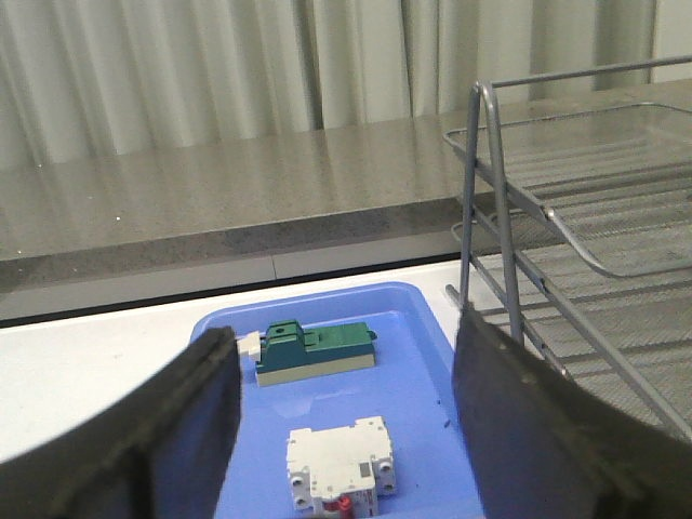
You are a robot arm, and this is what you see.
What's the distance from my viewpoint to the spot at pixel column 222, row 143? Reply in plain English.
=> The spot at pixel column 222, row 143 is at a depth of 1205 millimetres.
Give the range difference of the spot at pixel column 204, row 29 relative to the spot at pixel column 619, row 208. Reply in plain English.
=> The depth gap between the spot at pixel column 619, row 208 and the farther spot at pixel column 204, row 29 is 615 millimetres.
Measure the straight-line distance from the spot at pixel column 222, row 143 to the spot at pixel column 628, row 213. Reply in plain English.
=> The spot at pixel column 628, row 213 lies at a distance from the spot at pixel column 222, row 143 of about 910 millimetres.
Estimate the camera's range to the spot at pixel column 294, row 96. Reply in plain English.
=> The spot at pixel column 294, row 96 is at a depth of 1168 millimetres.
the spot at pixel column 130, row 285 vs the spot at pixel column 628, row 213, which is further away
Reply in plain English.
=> Of the two, the spot at pixel column 130, row 285 and the spot at pixel column 628, row 213, the farther is the spot at pixel column 130, row 285.
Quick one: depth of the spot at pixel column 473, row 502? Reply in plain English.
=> The spot at pixel column 473, row 502 is at a depth of 349 millimetres.
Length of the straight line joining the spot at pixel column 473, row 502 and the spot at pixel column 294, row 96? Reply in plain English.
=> The actual distance between the spot at pixel column 473, row 502 and the spot at pixel column 294, row 96 is close to 970 millimetres.
